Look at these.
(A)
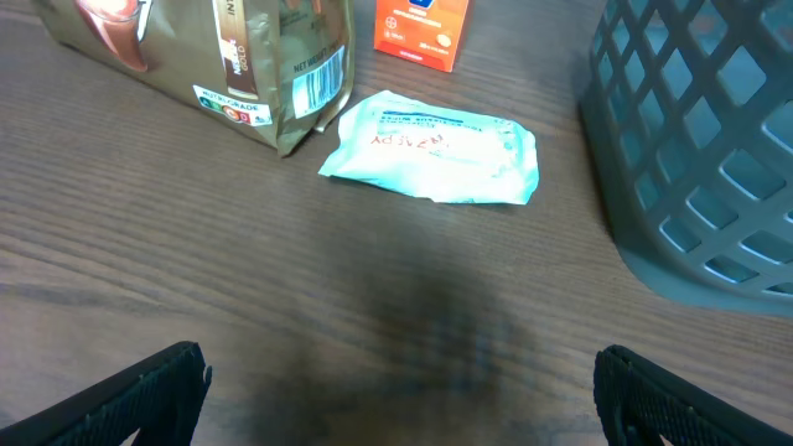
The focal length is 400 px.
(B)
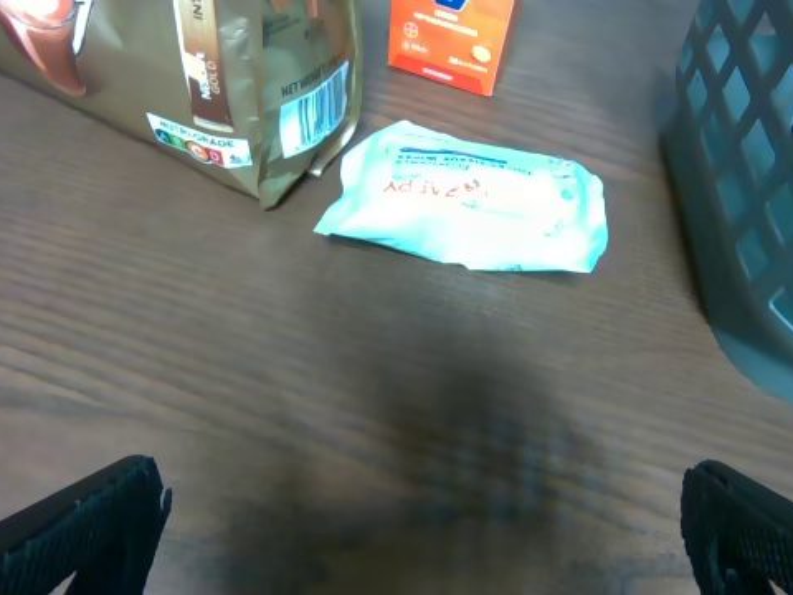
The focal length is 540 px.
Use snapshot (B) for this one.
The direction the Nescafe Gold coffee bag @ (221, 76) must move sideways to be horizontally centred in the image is right.
